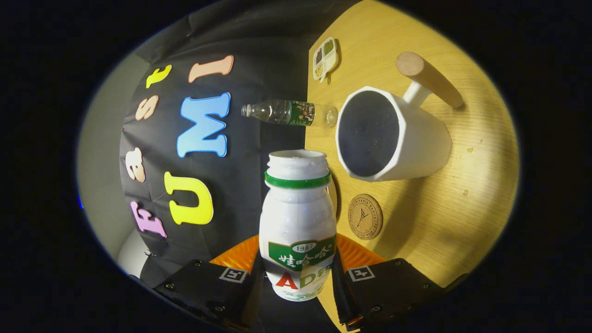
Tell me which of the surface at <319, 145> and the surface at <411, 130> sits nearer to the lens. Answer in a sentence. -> The surface at <411, 130> is in front.
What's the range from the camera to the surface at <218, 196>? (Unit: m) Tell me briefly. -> About 0.621 m from the camera.
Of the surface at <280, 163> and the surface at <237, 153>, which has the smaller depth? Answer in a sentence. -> It looks like the surface at <280, 163> is nearer.
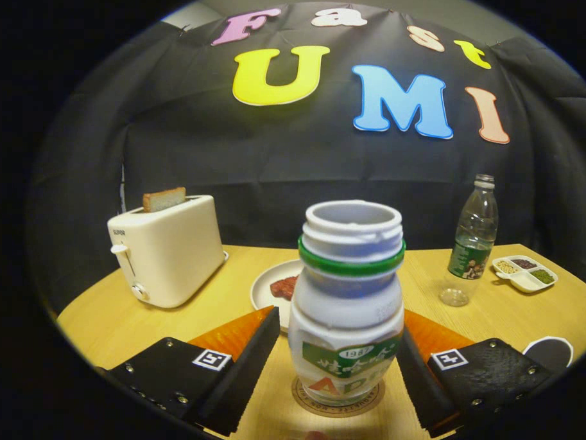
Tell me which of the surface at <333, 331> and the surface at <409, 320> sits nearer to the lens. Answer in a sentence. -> The surface at <333, 331> is in front.
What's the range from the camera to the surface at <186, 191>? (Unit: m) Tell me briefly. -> About 0.582 m from the camera.
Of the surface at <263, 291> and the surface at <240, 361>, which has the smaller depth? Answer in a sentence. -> It looks like the surface at <240, 361> is nearer.
